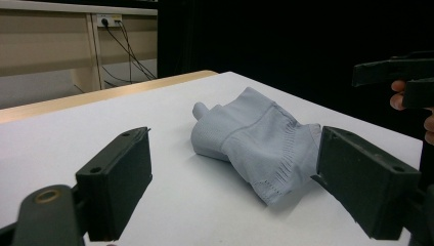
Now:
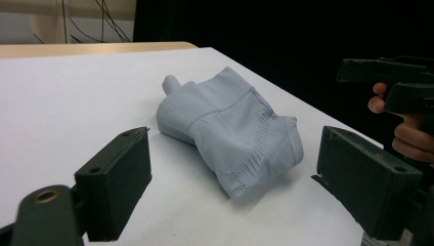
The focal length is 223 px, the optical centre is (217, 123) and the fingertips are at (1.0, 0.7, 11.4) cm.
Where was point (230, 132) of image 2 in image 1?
[259, 145]
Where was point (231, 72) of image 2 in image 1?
[252, 91]
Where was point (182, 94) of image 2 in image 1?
[211, 117]
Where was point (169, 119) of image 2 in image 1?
[202, 140]
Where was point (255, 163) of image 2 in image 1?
[286, 170]
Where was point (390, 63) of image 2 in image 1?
[403, 60]
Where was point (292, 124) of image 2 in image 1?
[316, 130]
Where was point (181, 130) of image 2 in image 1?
[215, 149]
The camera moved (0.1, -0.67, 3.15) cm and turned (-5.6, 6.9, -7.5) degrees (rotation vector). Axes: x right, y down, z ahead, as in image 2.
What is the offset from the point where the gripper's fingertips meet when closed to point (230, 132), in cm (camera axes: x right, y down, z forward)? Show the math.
Match in image 1: (259, 145)
Lens distortion: small
With the camera's turn undone = (259, 145) rotated by (5.6, -6.9, 7.5) degrees = (230, 126)
Shift in y = 126 − 132 = -6 px, too small to triangulate
Depth by eye ≈ 27.5 cm
Right of the camera = (x − centre x) × depth ÷ focal length = (230 − 217) × 27.5 ÷ 223 = 1.6 cm
Down from the camera = (y − centre y) × depth ÷ focal length = (132 − 123) × 27.5 ÷ 223 = 1.1 cm
Offset = (right, down, depth) − fingertips = (1.6, 1.1, 27.5) − (1.0, 0.7, 11.4) = (0.6, 0.4, 16.1) cm
If I closed now, would that point be between the fingertips? no
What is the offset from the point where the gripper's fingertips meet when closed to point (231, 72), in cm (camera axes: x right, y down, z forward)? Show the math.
Match in image 1: (252, 91)
Lens distortion: small
With the camera's turn undone = (252, 91) rotated by (5.6, -6.9, 7.5) degrees = (231, 72)
Shift in x = 231 − 231 = 0 px, too small to triangulate
Depth by eye ≈ 34.5 cm
Right of the camera = (x − centre x) × depth ÷ focal length = (231 − 217) × 34.5 ÷ 223 = 2.2 cm
Down from the camera = (y − centre y) × depth ÷ focal length = (72 − 123) × 34.5 ÷ 223 = -7.9 cm
Offset = (right, down, depth) − fingertips = (2.2, -7.9, 34.5) − (1.0, 0.7, 11.4) = (1.2, -8.6, 23.1) cm
If I closed now, would that point be between the fingertips? no
